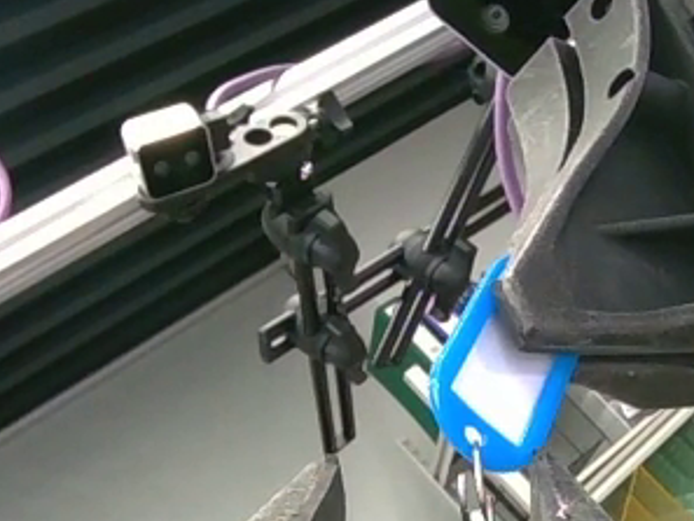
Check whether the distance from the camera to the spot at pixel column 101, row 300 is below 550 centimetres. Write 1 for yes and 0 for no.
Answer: 1
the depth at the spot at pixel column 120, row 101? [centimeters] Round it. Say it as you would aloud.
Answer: Two hundred thirty centimetres.
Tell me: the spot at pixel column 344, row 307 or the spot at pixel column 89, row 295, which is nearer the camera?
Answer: The spot at pixel column 344, row 307.
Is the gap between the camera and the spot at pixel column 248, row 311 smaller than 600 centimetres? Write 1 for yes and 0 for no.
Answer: 1
